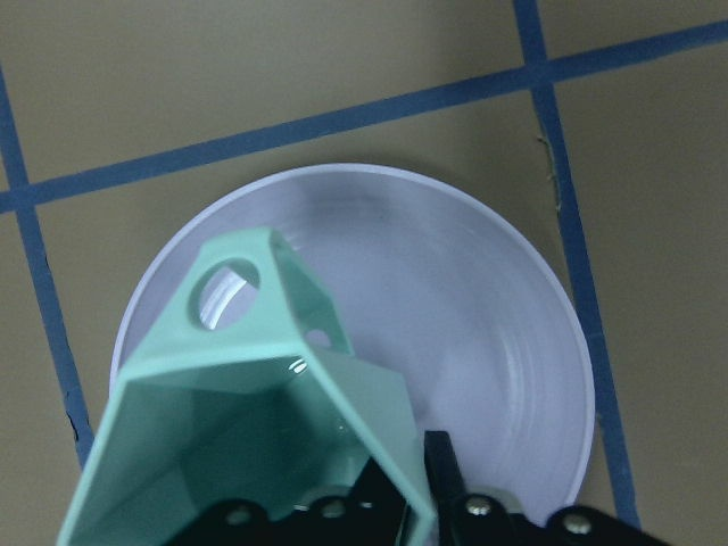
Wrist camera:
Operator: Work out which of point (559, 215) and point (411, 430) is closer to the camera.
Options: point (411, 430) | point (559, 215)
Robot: point (411, 430)
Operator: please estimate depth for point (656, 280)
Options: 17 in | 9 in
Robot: 9 in
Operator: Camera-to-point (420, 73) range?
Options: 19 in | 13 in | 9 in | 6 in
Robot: 9 in
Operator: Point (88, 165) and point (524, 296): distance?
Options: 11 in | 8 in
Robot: 8 in
